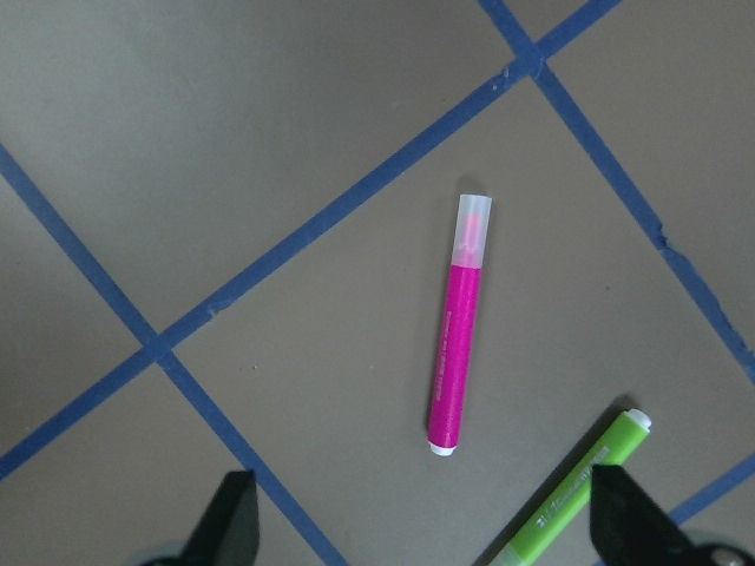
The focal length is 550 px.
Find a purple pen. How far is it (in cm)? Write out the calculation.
Location: (457, 327)
Edges: (440, 454), (475, 195)
Apparent size = sqrt((475 - 440)^2 + (454 - 195)^2) = 261 px
Actual size ≈ 12.6 cm
Distance = focal length * actual size / apparent size = 550 * 12.6 / 261 = 26.6 cm
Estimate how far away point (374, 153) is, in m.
0.257
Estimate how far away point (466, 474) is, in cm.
27.3
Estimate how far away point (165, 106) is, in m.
0.257
